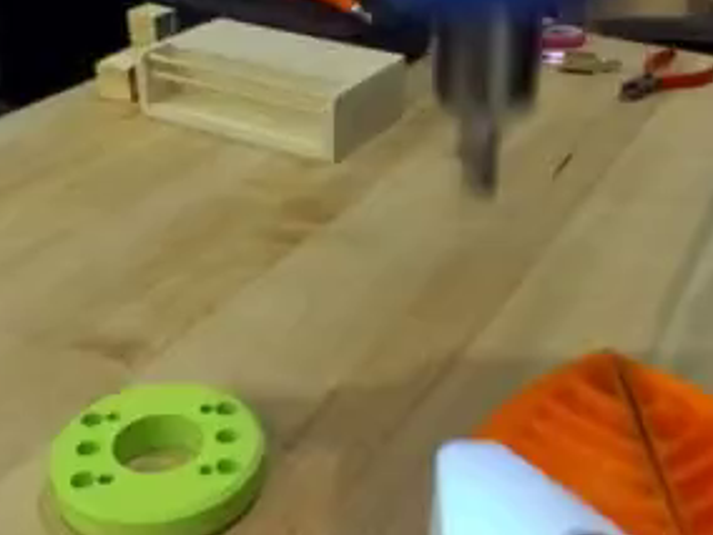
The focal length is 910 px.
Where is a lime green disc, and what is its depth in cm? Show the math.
Position in the image: (159, 453)
Edges: (51, 467), (262, 467)
Size in the image = 262 − 51 = 211 px
Actual size ≈ 8.5 cm
Depth = focal length × actual size ÷ size in the image = 910 × 8.5 ÷ 211 = 36.7 cm
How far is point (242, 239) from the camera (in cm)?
57.9
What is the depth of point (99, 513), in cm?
35.4
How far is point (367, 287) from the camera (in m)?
0.535
